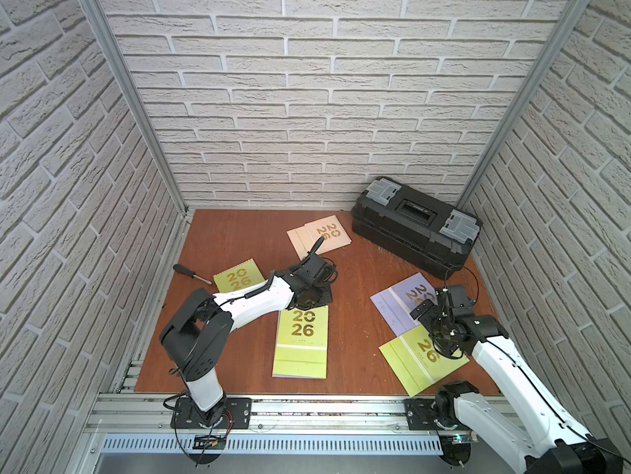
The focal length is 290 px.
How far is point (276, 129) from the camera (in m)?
0.997
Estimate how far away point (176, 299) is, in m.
0.965
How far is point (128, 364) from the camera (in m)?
0.870
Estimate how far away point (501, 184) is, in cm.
100.7
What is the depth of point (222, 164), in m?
1.111
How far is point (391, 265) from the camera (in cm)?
105.7
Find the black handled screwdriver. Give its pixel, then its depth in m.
(180, 268), 1.024 m
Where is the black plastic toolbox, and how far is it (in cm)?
(433, 236), 92.8 cm
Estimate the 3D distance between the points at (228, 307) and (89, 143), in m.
0.591
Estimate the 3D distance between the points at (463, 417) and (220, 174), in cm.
107.3
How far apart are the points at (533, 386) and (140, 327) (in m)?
1.037
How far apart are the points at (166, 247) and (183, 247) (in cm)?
9.8
